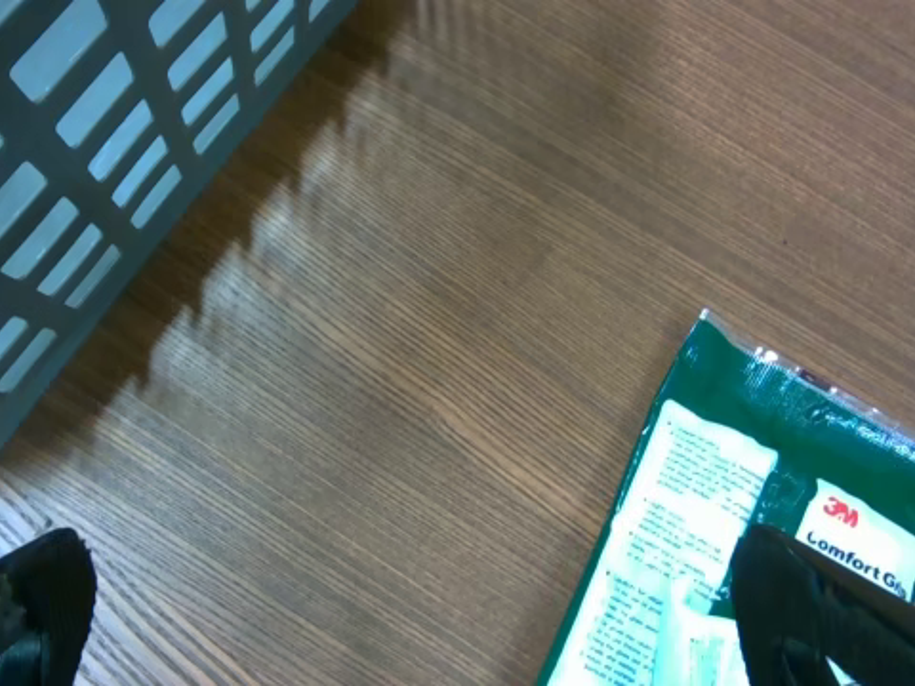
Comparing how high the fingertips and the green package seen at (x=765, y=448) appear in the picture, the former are lower.
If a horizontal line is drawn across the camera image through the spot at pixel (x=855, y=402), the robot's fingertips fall below it.
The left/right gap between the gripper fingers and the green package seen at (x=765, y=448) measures 6 inches to the right.
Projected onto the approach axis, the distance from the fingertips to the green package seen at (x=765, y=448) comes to 6 inches.
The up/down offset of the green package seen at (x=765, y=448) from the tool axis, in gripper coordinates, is 3 inches down.
